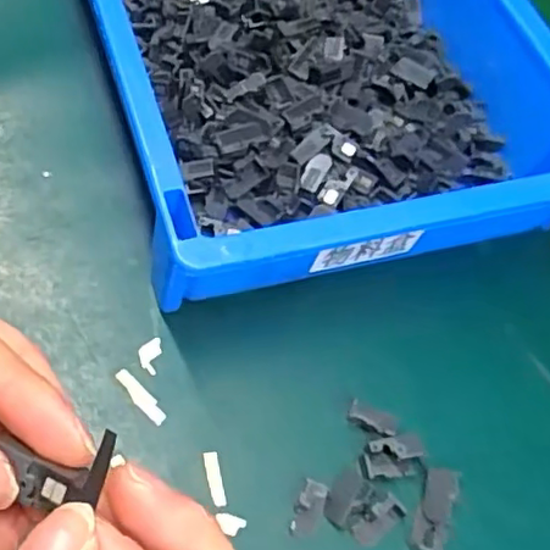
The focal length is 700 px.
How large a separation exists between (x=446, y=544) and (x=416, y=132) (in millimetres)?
195

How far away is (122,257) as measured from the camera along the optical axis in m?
0.339

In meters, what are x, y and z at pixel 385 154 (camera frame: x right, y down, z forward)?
(0.051, -0.060, 0.364)

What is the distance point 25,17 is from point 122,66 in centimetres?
14.7

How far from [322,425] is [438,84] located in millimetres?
194

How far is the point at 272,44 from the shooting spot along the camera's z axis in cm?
37.0

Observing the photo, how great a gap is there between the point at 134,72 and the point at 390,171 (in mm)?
136

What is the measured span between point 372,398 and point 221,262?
99 mm

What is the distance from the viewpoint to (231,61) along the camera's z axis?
35.9cm

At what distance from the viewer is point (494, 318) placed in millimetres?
347

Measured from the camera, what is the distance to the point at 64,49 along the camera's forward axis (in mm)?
398

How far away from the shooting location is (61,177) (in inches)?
14.06

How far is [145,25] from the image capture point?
376 millimetres

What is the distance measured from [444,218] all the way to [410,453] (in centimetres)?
9.6

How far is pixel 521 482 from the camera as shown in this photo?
319 mm

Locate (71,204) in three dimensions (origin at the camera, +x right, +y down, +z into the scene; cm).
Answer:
(-10.7, -3.7, 35.4)

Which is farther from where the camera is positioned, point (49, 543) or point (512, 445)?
point (512, 445)

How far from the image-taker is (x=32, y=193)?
351mm

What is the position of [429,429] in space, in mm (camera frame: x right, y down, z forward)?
(63, 66, 322)
